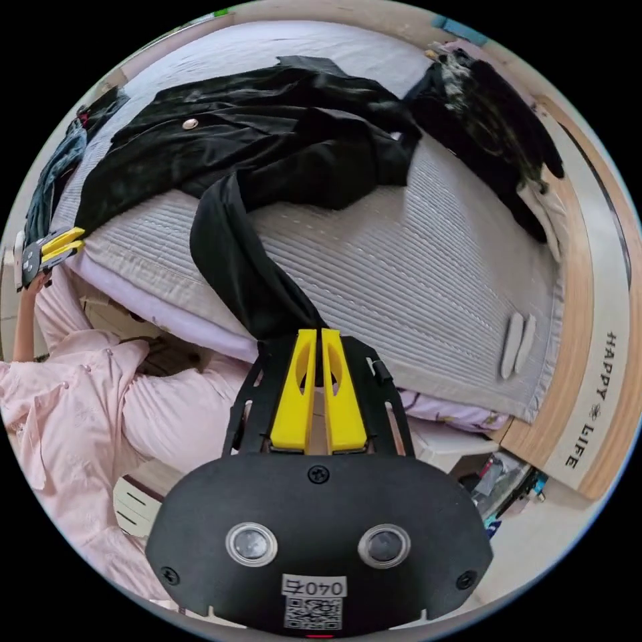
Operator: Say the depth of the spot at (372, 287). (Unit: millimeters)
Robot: Looks like 251 mm.
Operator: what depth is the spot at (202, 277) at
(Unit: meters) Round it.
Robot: Somewhere near 0.21 m.
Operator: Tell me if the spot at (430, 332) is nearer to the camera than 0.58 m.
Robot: yes
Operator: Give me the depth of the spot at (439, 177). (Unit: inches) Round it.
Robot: Roughly 10 in from the viewpoint.
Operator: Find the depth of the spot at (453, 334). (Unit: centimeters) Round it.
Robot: Close to 28 cm.
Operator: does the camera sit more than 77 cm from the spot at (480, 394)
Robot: no
